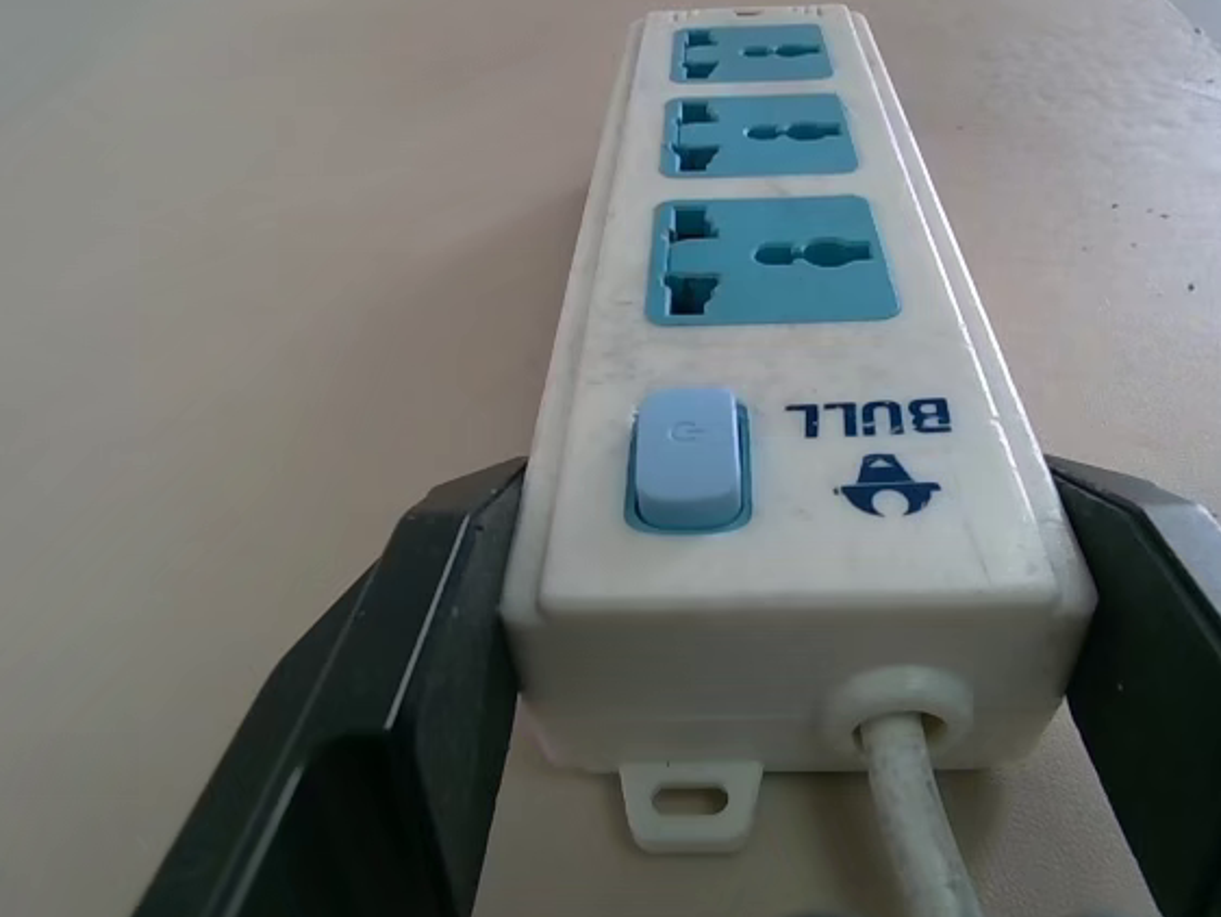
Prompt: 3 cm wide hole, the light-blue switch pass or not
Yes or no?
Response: yes

